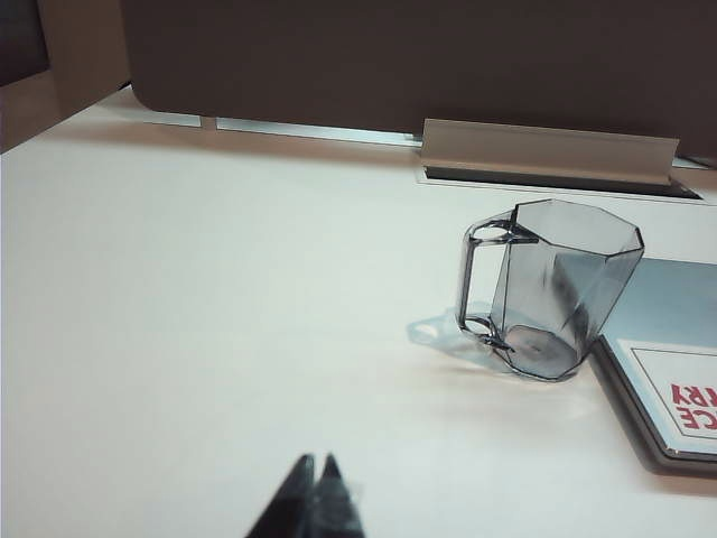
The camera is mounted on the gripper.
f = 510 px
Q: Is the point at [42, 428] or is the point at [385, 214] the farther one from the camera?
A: the point at [385, 214]
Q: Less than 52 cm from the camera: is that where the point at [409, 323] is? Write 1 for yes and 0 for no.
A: 1
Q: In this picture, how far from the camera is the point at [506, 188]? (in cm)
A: 65.3 cm
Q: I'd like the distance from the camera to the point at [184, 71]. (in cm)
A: 70.4 cm
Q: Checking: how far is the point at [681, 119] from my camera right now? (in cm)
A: 73.7 cm
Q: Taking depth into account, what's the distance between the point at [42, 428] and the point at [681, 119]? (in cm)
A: 83.7 cm
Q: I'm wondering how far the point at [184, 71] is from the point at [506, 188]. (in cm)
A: 46.6 cm
